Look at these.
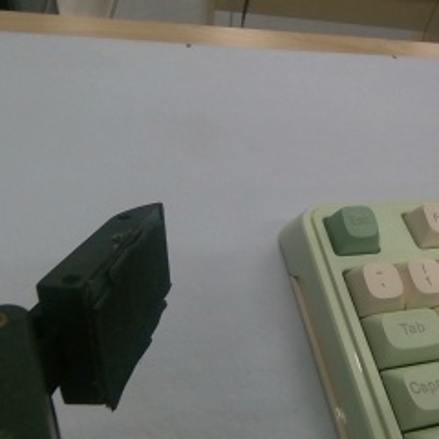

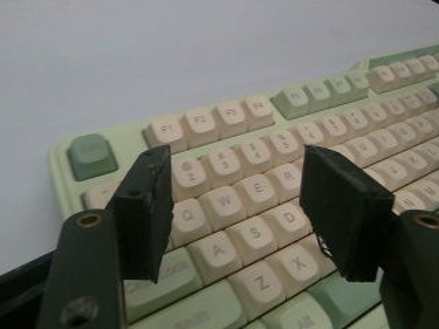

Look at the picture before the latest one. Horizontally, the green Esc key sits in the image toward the right.
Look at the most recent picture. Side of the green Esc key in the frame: left.
